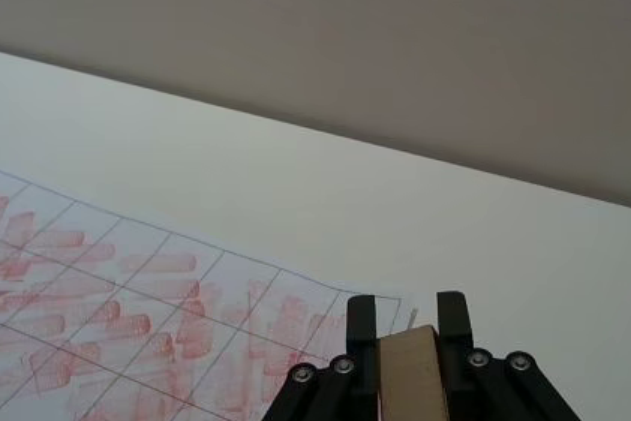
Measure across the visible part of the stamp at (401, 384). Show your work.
True size ≈ 1.6 cm
Endpoints: (380, 389), (441, 377)
Apparent size = √((441 - 380)² + (389 - 377)²) = 62 px
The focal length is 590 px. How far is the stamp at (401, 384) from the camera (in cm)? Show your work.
Distance from the camera = focal length · true size / apparent size = 590 · 1.6 / 62 = 15.2 cm
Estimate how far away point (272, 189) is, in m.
0.356
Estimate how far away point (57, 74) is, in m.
0.443
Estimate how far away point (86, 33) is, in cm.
44.6
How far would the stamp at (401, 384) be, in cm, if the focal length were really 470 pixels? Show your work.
Distance from the camera = focal length · true size / apparent size = 470 · 1.6 / 62 = 12.1 cm
